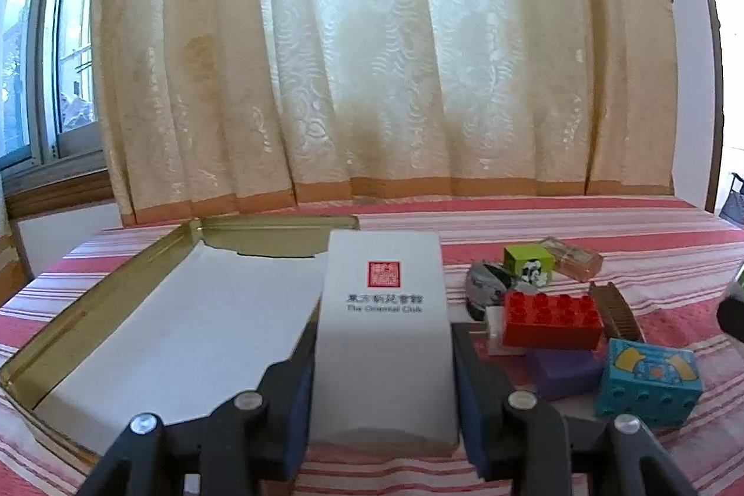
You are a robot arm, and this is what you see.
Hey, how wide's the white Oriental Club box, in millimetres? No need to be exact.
approximately 40 millimeters
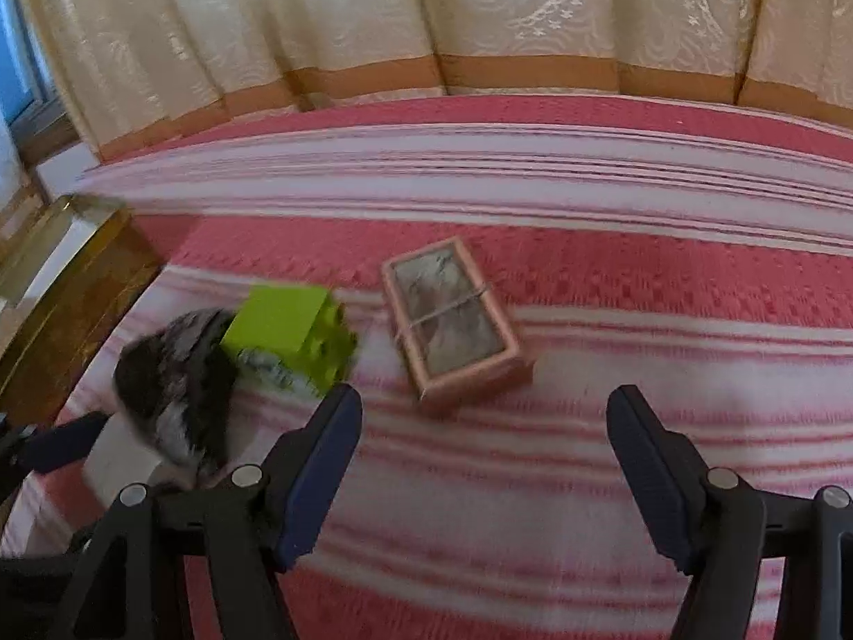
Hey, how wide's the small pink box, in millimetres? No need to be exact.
approximately 40 millimeters
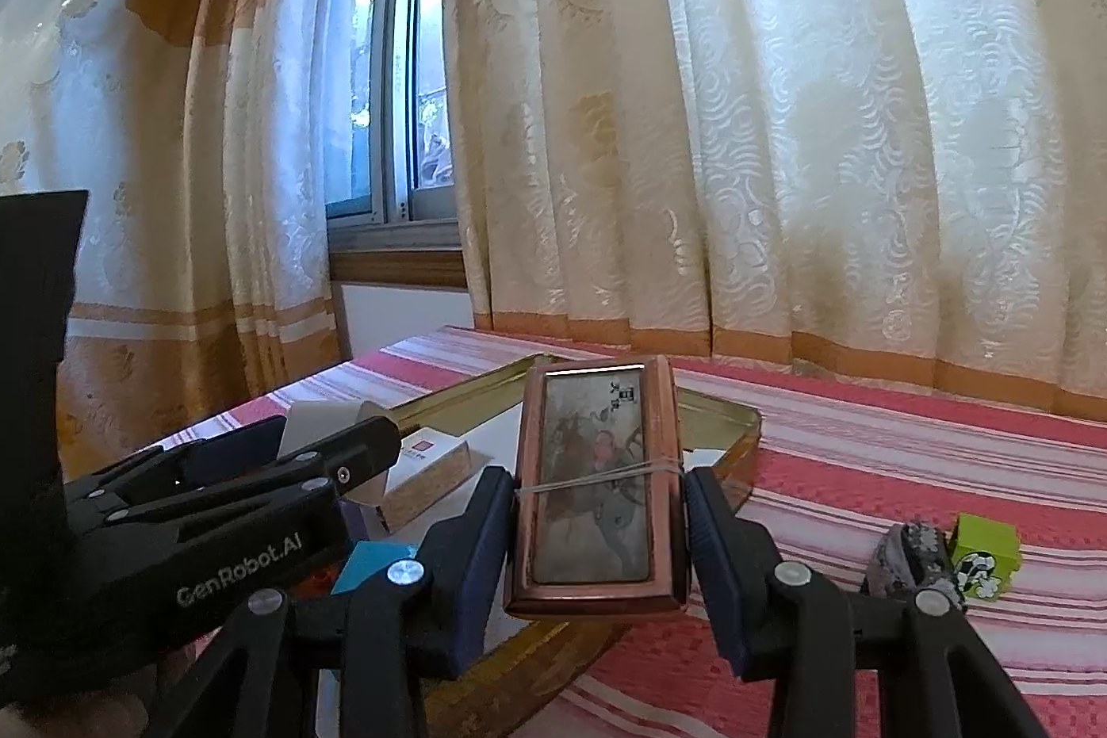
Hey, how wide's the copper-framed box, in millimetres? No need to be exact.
approximately 39 millimeters
